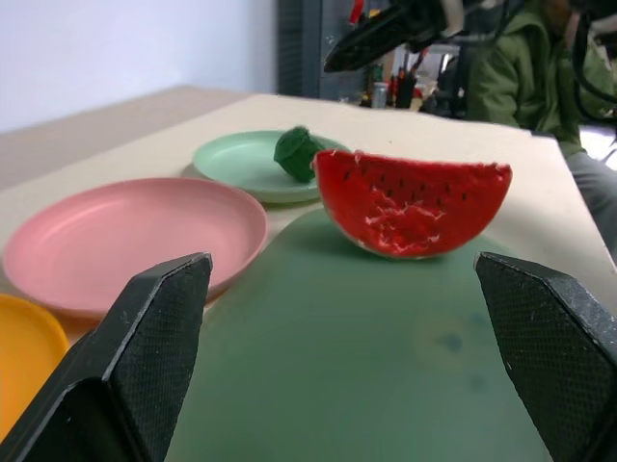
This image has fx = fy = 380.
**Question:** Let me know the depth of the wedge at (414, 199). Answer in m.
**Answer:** 0.303 m

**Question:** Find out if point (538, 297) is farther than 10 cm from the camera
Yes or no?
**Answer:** no

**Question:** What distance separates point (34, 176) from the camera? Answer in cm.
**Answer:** 43.6 cm

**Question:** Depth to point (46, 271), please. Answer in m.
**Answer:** 0.274 m

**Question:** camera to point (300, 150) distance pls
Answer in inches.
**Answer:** 16.2 in

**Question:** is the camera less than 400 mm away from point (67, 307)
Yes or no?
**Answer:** yes

